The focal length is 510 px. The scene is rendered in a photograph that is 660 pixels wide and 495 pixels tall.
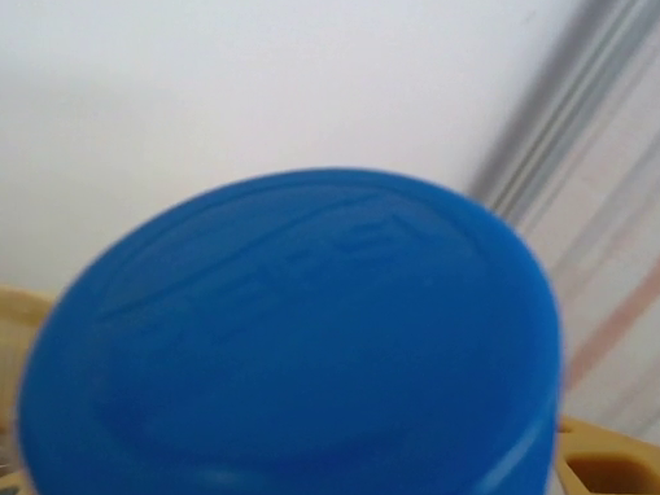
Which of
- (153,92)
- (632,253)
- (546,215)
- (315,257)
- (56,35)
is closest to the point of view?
(315,257)

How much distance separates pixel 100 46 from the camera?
1.357 feet

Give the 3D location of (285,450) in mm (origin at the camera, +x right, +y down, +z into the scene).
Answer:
(-5, 22, 56)

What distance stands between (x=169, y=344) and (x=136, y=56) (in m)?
0.431

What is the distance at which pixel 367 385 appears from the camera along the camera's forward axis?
2.41 inches

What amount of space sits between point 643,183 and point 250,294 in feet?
2.496

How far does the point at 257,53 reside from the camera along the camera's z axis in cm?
49.3

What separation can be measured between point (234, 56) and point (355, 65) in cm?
15.0

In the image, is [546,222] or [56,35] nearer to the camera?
[56,35]

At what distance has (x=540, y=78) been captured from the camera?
77.6cm

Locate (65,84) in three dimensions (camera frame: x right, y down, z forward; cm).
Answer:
(-21.6, -13.3, 41.9)

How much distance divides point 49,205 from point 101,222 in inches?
2.12

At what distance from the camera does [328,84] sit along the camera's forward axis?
22.27 inches

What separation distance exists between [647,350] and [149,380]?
797 mm

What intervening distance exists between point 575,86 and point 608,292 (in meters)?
0.312

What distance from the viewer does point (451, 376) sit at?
0.202 feet

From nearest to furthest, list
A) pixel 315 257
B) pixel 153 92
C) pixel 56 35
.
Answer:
pixel 315 257, pixel 56 35, pixel 153 92

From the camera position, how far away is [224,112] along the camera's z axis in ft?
1.696

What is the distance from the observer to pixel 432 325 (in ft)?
0.218

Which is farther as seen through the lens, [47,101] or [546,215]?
[546,215]

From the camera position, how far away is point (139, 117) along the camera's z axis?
472mm

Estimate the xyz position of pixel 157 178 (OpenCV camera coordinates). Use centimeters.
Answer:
(-17.6, -7.1, 52.6)

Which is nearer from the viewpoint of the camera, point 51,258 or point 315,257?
point 315,257
